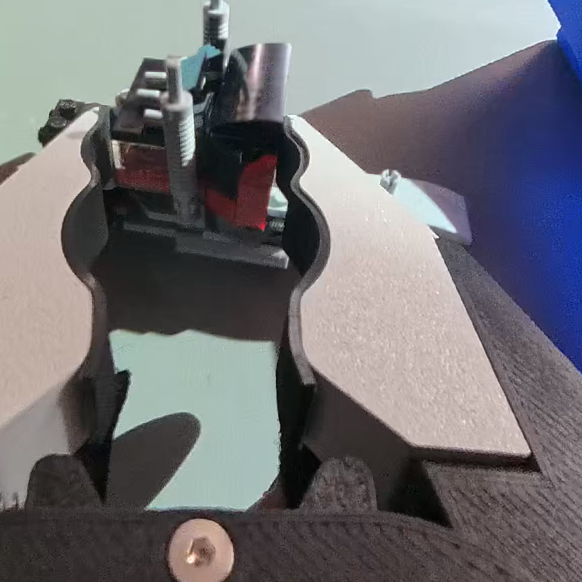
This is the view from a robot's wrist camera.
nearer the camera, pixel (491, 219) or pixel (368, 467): pixel (368, 467)
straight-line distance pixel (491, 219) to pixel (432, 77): 55 mm
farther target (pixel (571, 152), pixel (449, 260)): pixel (571, 152)
